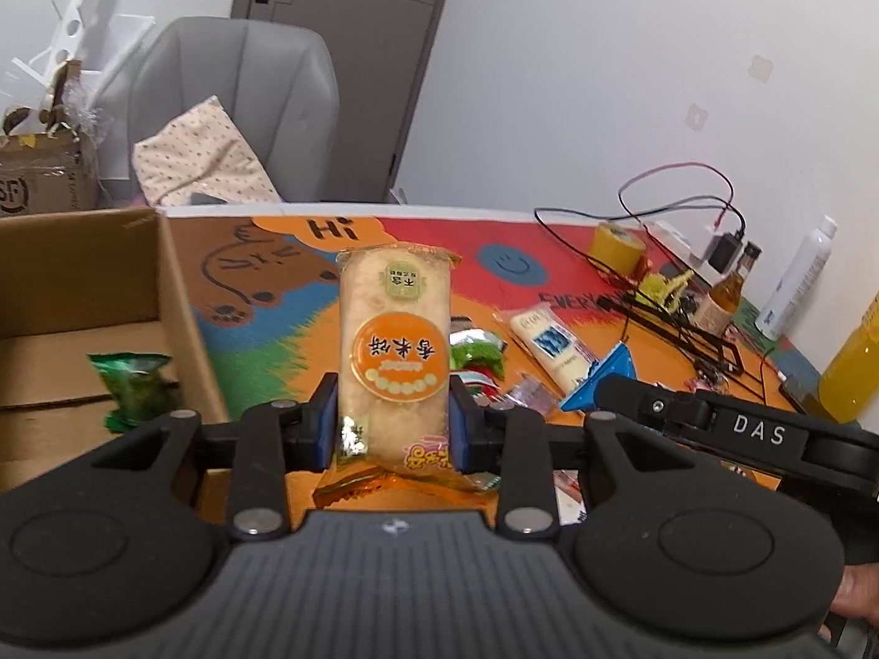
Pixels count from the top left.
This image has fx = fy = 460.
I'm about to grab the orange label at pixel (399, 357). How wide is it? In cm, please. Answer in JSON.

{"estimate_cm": 3.0}

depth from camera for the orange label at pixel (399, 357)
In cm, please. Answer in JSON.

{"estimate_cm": 13.7}

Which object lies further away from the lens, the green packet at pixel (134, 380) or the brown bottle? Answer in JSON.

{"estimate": "brown bottle"}

